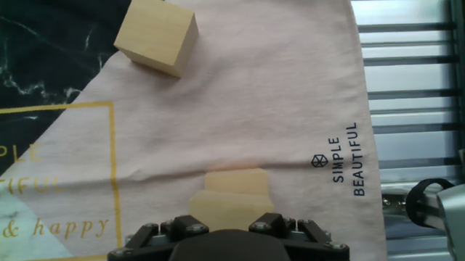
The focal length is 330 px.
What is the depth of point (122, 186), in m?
0.362
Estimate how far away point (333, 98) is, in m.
0.376
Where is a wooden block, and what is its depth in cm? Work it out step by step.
Pixel: (244, 181)
Edges: (205, 181), (267, 181)
Size in pixels = 267 - 205 = 62 px
True size: about 6.2 cm
Depth = focal length * true size / size in pixels = 330 * 6.2 / 62 = 33.0 cm
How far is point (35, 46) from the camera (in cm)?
37.0
